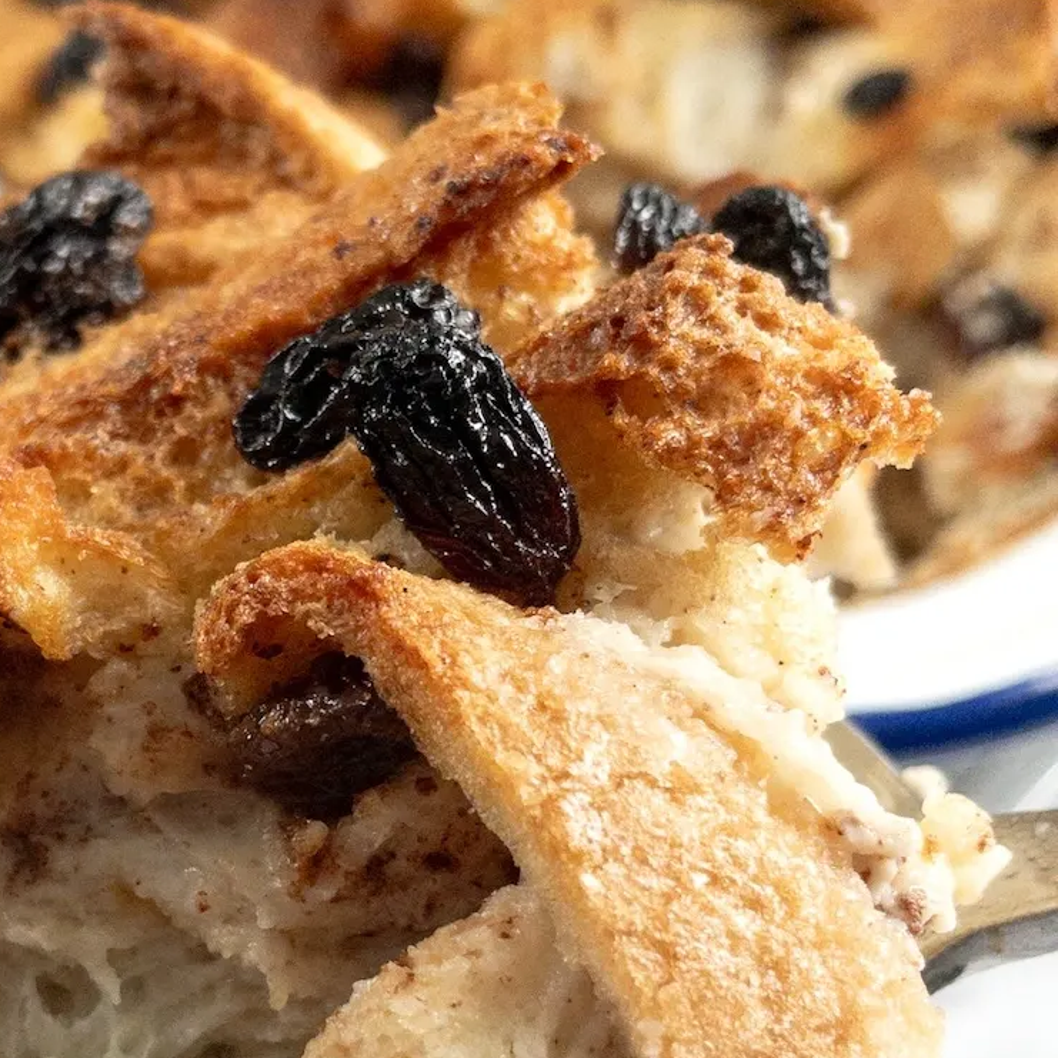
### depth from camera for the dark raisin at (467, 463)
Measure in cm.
18.0 centimeters

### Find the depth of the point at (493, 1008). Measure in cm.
17.4 centimeters

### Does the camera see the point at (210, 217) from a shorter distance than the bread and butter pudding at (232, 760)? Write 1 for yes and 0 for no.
0

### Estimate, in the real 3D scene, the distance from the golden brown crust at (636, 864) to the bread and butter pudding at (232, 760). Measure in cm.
2.8 centimeters

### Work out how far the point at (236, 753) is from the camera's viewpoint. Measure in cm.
18.8 centimeters

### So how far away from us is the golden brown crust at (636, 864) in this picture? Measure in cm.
17.1 centimeters

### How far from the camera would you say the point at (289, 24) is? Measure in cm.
30.4 centimeters

